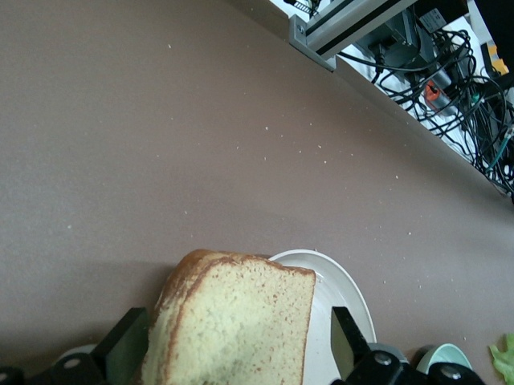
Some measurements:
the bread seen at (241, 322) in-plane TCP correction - 0.0 centimeters right / 0.9 centimeters down
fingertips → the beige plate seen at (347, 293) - 18.2 centimeters
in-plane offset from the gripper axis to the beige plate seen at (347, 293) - 9.9 centimeters right / 4.9 centimeters down
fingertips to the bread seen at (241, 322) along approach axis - 0.9 centimeters
